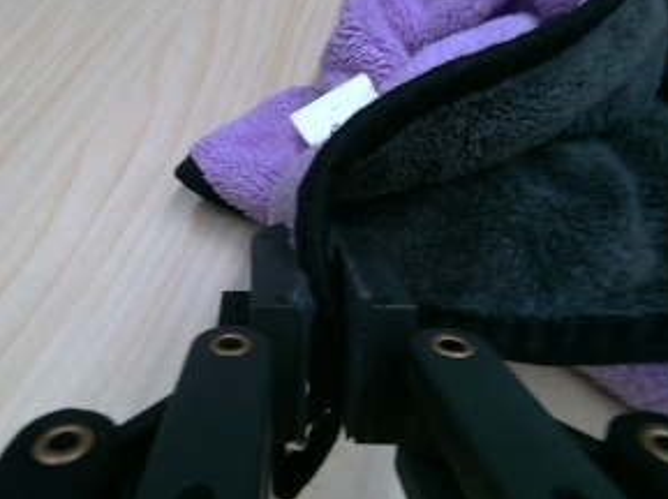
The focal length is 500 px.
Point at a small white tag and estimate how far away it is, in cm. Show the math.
Position in the image: (334, 109)
Endpoints: (298, 133), (373, 87)
Size in pixels = sqrt((373 - 298)^2 + (133 - 87)^2) = 88 px
Actual size ≈ 2.7 cm
Depth = focal length * actual size / size in pixels = 500 * 2.7 / 88 = 15.3 cm
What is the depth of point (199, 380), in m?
0.06
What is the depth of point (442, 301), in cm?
11.3
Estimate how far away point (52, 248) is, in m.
0.17
